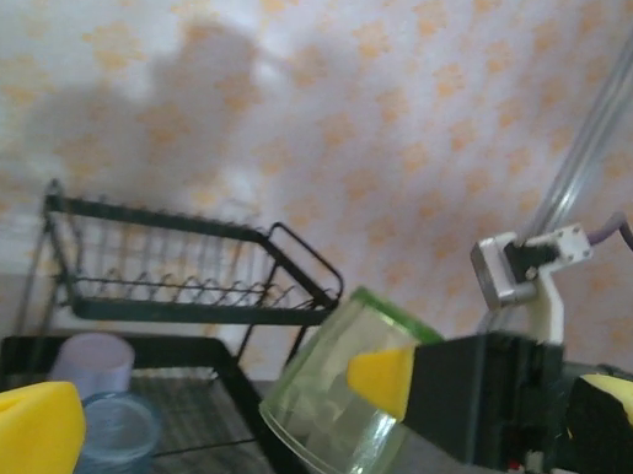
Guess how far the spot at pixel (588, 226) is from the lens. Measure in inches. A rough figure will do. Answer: 33 inches.
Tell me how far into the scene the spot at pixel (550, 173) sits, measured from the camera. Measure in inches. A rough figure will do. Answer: 34 inches.
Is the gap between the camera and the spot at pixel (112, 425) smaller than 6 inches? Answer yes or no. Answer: No.
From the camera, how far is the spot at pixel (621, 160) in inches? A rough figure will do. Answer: 32 inches.
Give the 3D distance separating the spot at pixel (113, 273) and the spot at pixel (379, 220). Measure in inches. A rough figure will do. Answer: 15 inches.
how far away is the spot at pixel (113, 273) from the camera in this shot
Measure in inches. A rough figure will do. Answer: 23 inches.
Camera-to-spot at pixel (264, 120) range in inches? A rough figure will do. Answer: 24 inches.
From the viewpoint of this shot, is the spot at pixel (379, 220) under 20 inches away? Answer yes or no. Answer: No.
